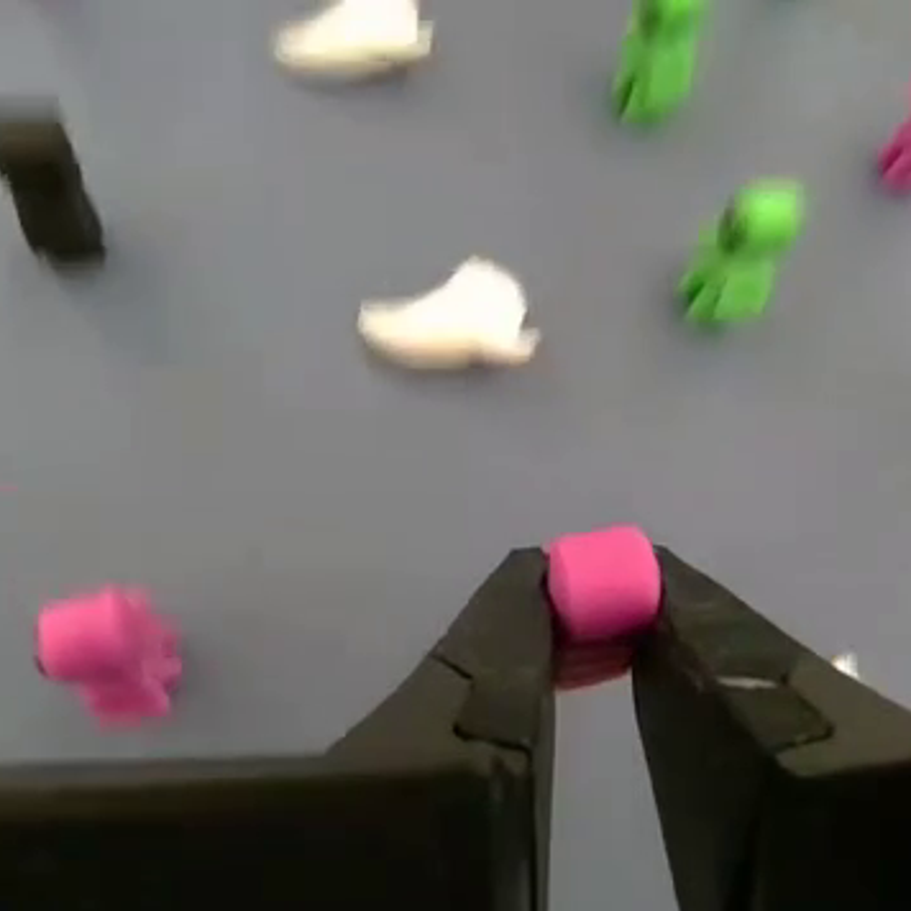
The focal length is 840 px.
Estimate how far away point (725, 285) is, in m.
0.16
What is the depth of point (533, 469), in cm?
16.0
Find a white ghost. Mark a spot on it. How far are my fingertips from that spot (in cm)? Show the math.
Where the fingertips would meet: pixel (586, 602), depth ≈ 10.9 cm
White ghost: pixel (443, 331), depth ≈ 15.7 cm
Forward = object depth - fingertip depth = 15.7 - 10.9 = 4.8 cm
Right of the fingertips ≈ -2.2 cm
Down from the fingertips ≈ -4.3 cm
Total distance = √(forward² + right² + down²) = √(4.8² + (-2.2)² + (-4.3)²) = 6.8 cm
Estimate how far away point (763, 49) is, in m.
0.21
